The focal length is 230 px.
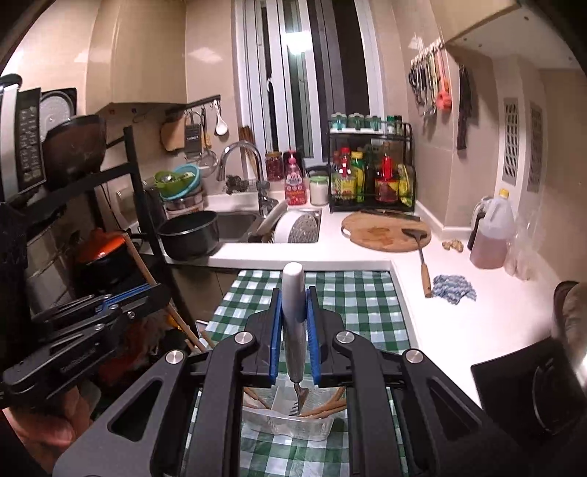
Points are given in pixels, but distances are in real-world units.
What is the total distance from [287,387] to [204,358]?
364 millimetres

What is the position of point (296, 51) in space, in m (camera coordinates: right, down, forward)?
(0.020, -1.032, 0.916)

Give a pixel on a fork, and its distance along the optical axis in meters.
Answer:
(294, 330), 0.111 meters

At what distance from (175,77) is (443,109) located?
4.170 feet

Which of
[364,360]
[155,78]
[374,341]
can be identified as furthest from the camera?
[155,78]

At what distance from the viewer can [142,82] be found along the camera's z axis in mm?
661

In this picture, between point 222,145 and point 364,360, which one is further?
point 222,145

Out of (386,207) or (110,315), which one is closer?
(110,315)

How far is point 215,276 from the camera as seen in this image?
0.779m

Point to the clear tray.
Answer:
(286, 422)

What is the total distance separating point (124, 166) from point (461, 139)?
42.12 inches

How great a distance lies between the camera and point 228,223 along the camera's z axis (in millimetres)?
1044

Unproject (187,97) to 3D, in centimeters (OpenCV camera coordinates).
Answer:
(-61.5, -83.0, 100.6)

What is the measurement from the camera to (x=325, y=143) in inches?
44.36

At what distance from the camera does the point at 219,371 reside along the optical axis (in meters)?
0.061

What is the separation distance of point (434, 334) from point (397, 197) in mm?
723

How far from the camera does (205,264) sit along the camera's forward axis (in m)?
0.746

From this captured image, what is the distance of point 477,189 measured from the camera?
571mm

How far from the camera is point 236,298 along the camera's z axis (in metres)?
0.613
